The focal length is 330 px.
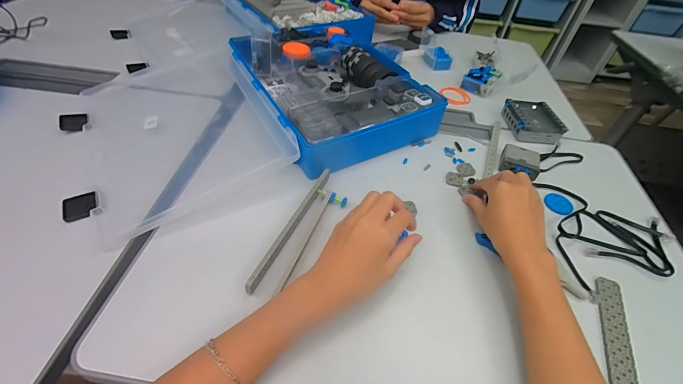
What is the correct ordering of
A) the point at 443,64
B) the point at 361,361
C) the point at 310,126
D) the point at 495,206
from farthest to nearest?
the point at 443,64 > the point at 310,126 > the point at 495,206 > the point at 361,361

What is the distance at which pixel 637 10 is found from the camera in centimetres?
175.0

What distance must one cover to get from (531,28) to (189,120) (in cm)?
214.3

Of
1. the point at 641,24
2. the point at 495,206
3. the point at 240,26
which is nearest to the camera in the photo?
the point at 495,206

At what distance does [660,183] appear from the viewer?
1119mm

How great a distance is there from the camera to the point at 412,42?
851 mm

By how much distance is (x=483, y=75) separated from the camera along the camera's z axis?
68.6cm

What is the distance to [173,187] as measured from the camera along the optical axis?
1.484 feet

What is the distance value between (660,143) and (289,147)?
1402 millimetres

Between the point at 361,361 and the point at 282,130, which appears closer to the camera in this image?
the point at 361,361

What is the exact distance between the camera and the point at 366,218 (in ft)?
1.059

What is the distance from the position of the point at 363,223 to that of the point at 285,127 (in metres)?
0.213

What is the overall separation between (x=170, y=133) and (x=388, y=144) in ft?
1.152

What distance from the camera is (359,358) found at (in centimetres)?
35.1

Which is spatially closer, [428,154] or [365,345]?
[365,345]

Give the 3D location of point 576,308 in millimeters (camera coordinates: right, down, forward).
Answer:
(278, 137, 380)

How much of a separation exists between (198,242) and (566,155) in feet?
1.951

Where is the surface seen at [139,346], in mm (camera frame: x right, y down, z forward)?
(-235, 180, 387)

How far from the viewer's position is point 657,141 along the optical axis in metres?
1.146

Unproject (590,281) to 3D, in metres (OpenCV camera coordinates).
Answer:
(0.306, 0.109, 0.394)

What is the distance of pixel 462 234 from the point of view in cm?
43.7

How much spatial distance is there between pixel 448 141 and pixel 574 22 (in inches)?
76.67

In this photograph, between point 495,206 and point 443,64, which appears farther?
point 443,64
